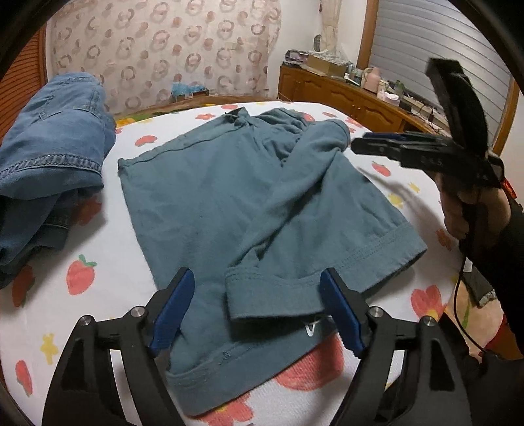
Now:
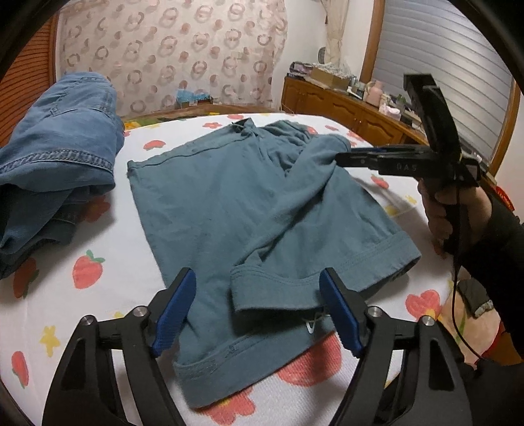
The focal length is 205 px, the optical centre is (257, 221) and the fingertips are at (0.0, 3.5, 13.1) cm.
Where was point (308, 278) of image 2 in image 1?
[307, 277]
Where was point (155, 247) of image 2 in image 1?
[146, 248]
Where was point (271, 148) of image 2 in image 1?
[267, 137]
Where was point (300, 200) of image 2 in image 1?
[298, 191]
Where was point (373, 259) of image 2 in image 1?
[377, 254]
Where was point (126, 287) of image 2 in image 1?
[118, 291]
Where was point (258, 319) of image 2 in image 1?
[255, 323]
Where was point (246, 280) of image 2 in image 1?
[243, 284]
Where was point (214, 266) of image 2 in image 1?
[207, 267]
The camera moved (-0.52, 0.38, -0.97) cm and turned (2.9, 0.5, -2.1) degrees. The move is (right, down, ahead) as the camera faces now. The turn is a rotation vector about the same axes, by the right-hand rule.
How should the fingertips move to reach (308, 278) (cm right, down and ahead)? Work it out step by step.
Same point in image 1: (307, 277)
Lens distortion: small
Without the rotation = (307, 277) rotated by (-2.9, -0.5, 2.1) degrees = (304, 290)
Shift in y = 290 − 278 = 12 px
Pixels from centre = 290 − 221 = 69 px
Depth = (focal length × move down − pixels from centre × move ahead) / shift = (205 × 0.38 − 69 × (-0.97)) / 12 = (77.9 − (-66.93)) / 12 = 144.83 / 12 = 12.1 cm
Right of the camera ≈ 3.2 cm
Down from the camera ≈ 3.5 cm
Offset = (right, down, depth) − fingertips = (3.2, 3.5, 12.1) − (0.0, 3.5, 13.1) = (3.2, 0.0, -1.0) cm
If I closed now, would that point be between the fingertips? maybe
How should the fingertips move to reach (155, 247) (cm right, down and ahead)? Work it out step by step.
Same point in image 1: (146, 248)
Lens distortion: too large to triangulate
Depth by eye ≈ 13.9 cm
Right of the camera ≈ -7.6 cm
Down from the camera ≈ 1.9 cm
Offset = (right, down, depth) − fingertips = (-7.6, 1.9, 13.9) − (0.0, 3.5, 13.1) = (-7.6, -1.6, 0.8) cm
If I closed now, would that point be between the fingertips? no
